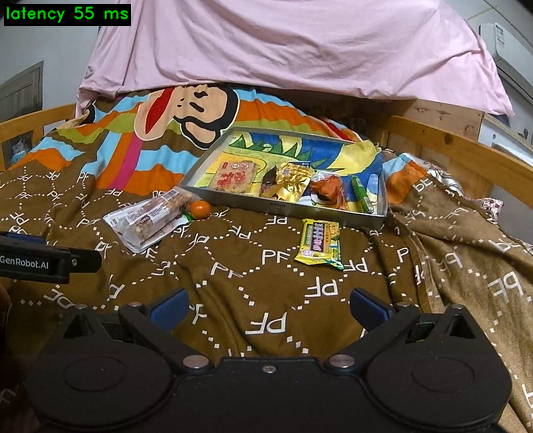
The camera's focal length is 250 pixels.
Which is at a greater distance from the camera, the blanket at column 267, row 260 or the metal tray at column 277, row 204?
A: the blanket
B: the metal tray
B
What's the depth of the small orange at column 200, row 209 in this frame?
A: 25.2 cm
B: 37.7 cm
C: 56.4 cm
B
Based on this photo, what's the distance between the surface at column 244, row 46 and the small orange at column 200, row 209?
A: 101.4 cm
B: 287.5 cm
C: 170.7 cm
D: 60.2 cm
D
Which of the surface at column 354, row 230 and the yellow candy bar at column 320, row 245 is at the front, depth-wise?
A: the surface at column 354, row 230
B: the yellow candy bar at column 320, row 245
B
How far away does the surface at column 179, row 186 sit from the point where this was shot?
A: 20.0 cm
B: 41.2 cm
B
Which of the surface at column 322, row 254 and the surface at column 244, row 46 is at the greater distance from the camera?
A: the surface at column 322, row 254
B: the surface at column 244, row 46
B
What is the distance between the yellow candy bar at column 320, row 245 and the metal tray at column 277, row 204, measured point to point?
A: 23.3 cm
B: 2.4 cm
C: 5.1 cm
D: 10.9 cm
D
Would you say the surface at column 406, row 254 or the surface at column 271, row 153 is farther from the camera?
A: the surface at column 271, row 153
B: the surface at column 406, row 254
A
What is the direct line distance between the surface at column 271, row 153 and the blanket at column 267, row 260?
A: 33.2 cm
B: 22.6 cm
A
